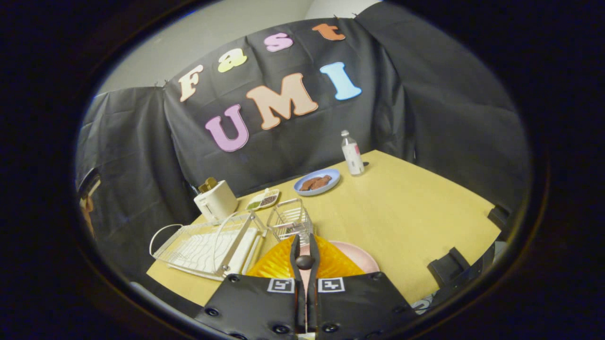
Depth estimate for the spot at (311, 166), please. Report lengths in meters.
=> Estimated at 0.966 metres.
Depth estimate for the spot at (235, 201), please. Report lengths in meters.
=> Estimated at 0.768 metres.
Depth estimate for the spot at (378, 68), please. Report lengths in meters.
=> Estimated at 0.689 metres.
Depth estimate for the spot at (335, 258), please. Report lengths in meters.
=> Estimated at 0.099 metres.
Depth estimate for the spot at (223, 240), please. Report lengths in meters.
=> Estimated at 0.463 metres.
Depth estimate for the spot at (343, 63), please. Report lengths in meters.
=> Estimated at 0.725 metres.
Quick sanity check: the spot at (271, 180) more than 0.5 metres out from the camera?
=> Yes
